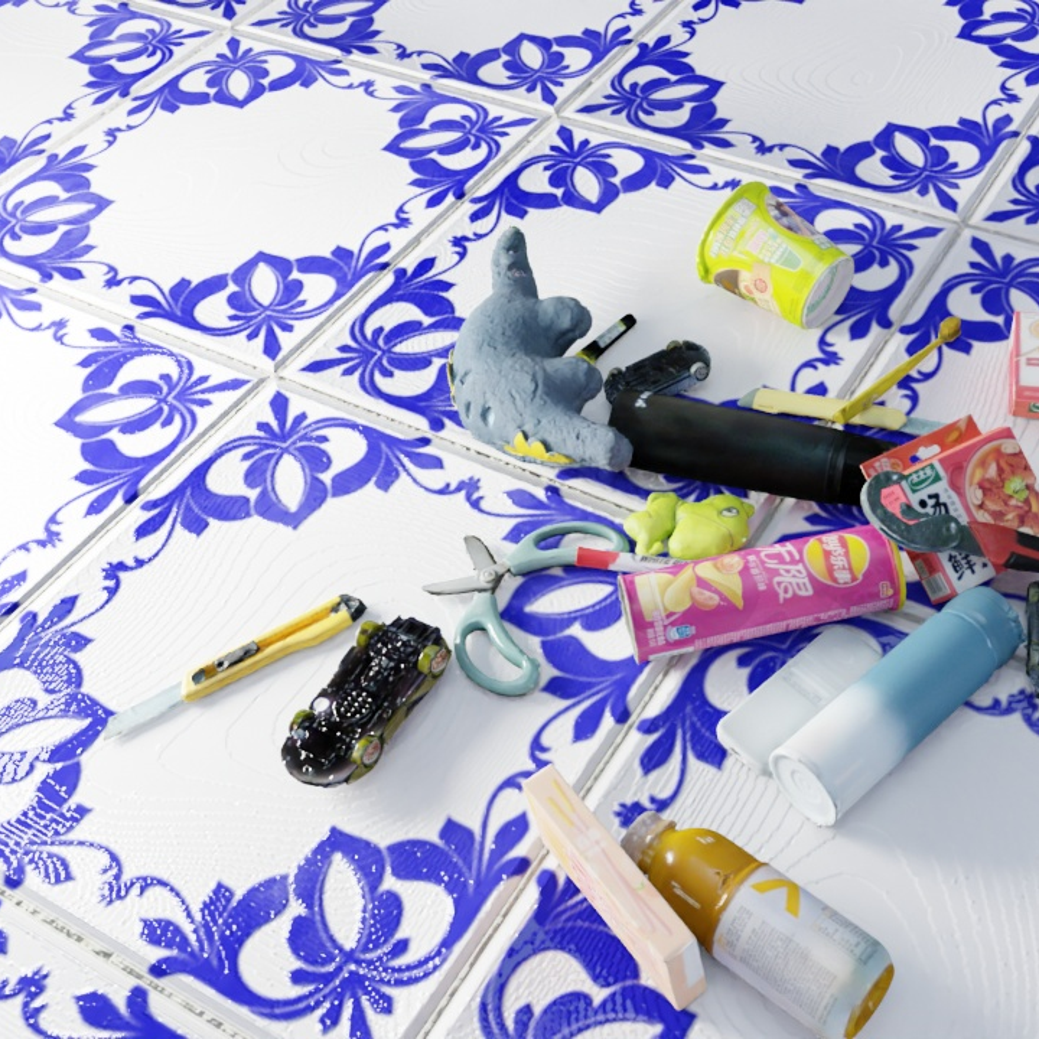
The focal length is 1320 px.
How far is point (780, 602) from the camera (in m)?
0.977
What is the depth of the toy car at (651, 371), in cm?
120.8
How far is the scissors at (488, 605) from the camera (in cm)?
105.5
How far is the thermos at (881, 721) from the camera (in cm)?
95.0
